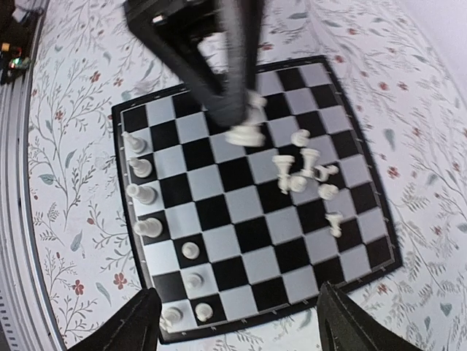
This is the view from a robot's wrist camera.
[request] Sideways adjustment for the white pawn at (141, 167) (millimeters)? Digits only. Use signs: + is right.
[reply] -95
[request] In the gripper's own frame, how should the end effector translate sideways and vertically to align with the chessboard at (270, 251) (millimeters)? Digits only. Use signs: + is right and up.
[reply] 34, -82
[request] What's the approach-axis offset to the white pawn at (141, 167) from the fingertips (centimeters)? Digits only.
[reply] 15.9
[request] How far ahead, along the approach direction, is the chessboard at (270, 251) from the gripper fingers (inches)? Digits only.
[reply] 4.6
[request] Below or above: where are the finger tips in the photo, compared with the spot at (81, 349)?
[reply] above
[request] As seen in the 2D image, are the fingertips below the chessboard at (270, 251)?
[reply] yes
